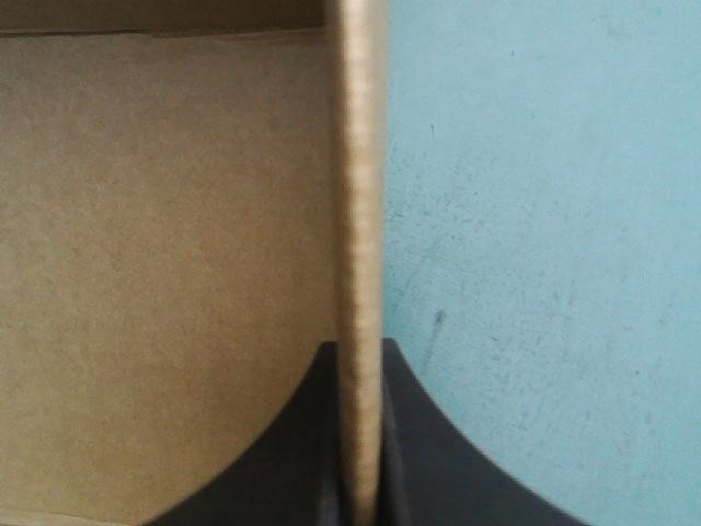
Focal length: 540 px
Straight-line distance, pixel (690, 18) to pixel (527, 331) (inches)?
~11.1 inches
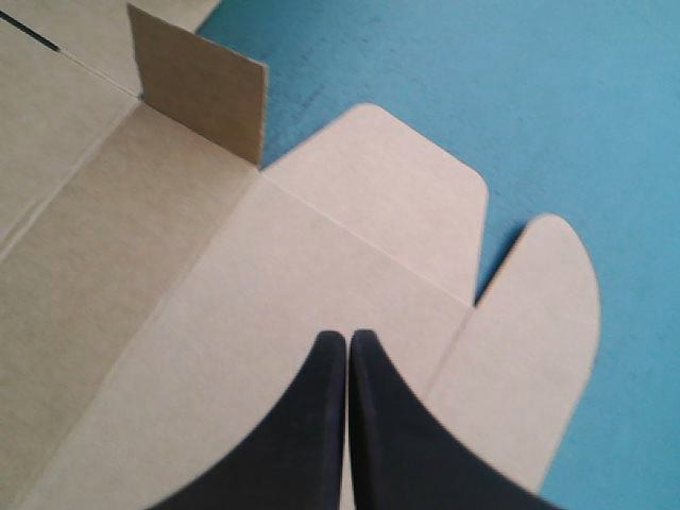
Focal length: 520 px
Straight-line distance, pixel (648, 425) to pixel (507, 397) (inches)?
~4.6 inches
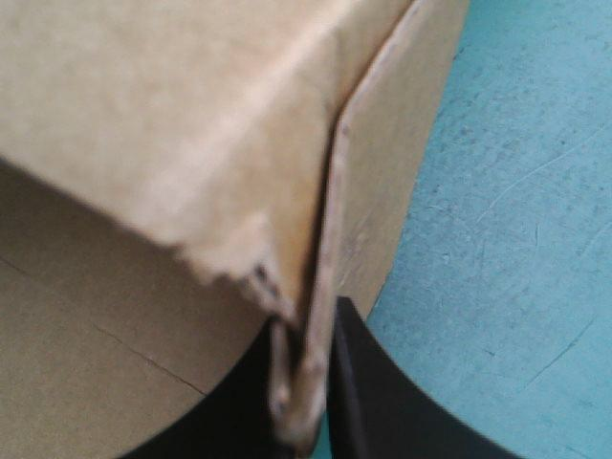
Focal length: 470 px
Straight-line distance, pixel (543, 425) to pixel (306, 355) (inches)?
~6.9 inches
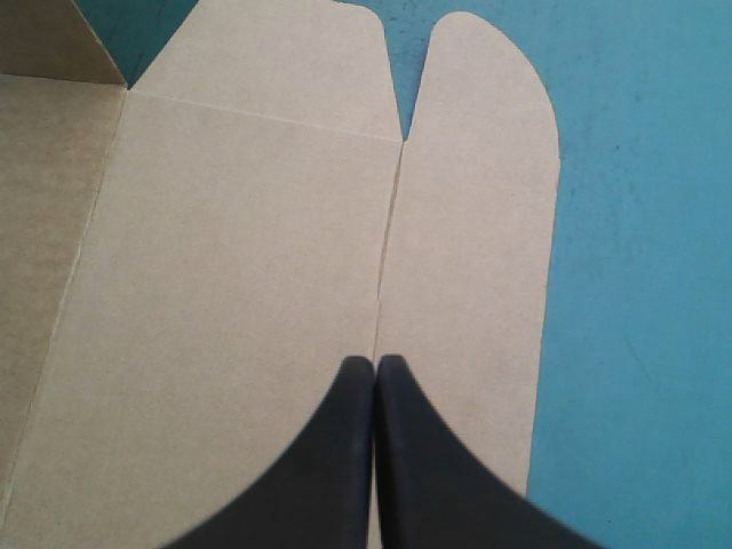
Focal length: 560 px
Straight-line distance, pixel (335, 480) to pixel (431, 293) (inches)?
~10.9 inches
